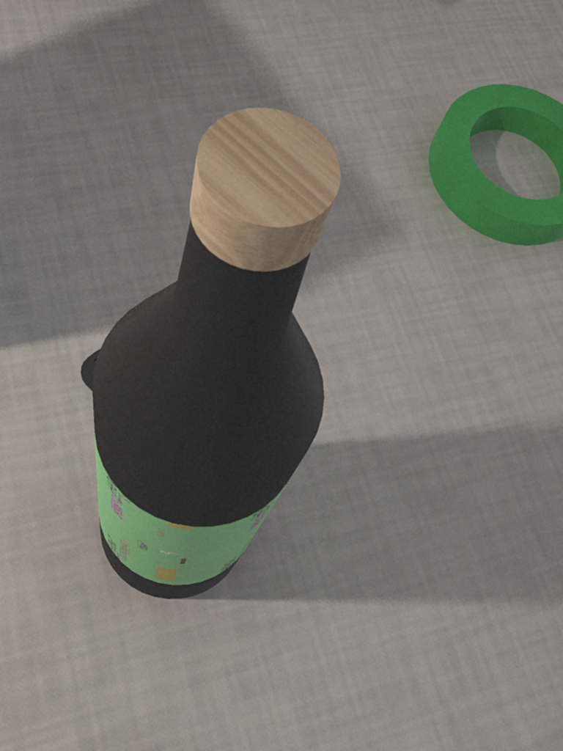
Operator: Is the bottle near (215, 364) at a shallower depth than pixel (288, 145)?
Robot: No.
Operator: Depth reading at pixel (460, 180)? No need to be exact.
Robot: 0.54 m.
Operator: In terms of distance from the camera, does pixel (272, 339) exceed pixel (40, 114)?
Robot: No.
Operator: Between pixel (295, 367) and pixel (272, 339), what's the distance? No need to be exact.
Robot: 0.03 m.
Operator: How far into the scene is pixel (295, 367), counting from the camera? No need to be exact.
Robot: 0.24 m.
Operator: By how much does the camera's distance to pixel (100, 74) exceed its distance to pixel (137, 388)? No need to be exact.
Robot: 0.31 m.
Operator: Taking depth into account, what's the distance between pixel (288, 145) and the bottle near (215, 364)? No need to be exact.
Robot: 0.07 m.
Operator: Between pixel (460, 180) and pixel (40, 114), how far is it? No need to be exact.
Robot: 0.27 m.
